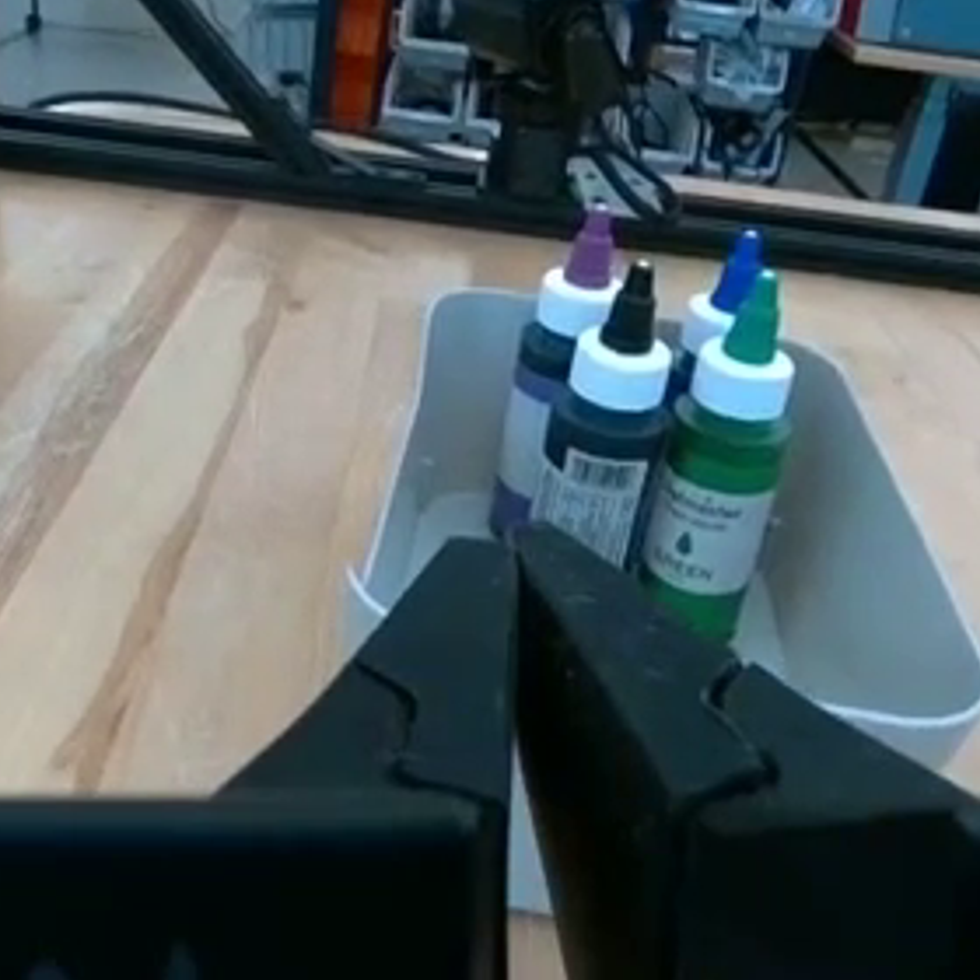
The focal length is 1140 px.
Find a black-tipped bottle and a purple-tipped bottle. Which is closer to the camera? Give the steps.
Black-tipped bottle: pixel (614, 421), depth ≈ 32.3 cm
Purple-tipped bottle: pixel (582, 281), depth ≈ 35.7 cm
Compare the depths: 32.3 < 35.7
Closer: black-tipped bottle
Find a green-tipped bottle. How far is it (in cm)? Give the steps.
Position in the image: (715, 484)
Edges: (674, 443), (780, 469)
Span in pixels = √((780 − 674)² + (469 − 443)²) = 109 px
True span ≈ 3.1 cm
Depth = focal length × true span / span in pixels = 1140 × 3.1 / 109 = 32.4 cm
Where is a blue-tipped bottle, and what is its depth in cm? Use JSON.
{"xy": [715, 306], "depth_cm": 36.0}
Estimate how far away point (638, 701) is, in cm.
7.0
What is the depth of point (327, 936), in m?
0.04
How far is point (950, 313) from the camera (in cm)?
66.7
